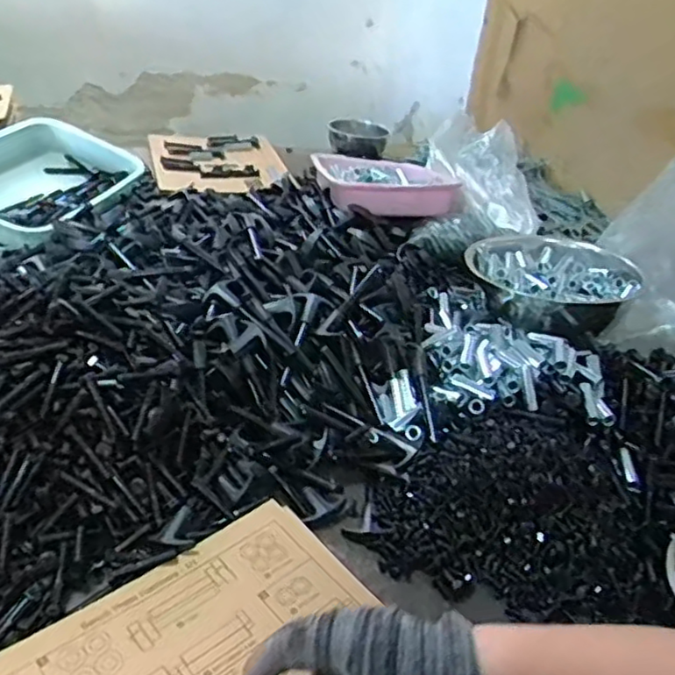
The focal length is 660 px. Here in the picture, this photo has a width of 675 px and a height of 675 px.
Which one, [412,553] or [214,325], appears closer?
[412,553]

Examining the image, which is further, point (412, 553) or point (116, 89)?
point (116, 89)

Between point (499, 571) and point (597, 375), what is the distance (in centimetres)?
27.7

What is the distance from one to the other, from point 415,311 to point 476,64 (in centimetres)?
150.2

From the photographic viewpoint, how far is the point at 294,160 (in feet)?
5.916

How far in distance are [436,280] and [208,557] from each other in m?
0.572

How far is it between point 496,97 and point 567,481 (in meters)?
1.643

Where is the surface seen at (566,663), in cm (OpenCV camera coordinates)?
(13.1, 18.6, 38.0)

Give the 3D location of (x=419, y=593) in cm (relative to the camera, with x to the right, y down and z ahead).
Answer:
(7.6, 23.7, 61.4)

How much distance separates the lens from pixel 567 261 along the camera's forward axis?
1.053 m

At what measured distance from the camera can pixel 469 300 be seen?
1011mm

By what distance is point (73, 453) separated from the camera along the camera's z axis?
2.000 feet

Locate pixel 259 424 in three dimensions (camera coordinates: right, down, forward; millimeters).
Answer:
(-86, 96, 727)

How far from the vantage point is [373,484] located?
722 mm

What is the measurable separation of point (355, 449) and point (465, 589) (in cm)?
18.8

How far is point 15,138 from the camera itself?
1192 mm

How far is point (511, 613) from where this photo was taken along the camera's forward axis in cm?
60.2

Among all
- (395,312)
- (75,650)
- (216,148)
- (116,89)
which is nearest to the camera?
(75,650)

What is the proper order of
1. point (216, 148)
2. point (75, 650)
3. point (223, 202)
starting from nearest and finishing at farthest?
1. point (75, 650)
2. point (223, 202)
3. point (216, 148)

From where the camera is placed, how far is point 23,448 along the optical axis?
59.2 cm

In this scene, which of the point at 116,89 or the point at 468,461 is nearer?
the point at 468,461

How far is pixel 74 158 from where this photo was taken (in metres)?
1.249

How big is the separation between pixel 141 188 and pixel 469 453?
1021 millimetres
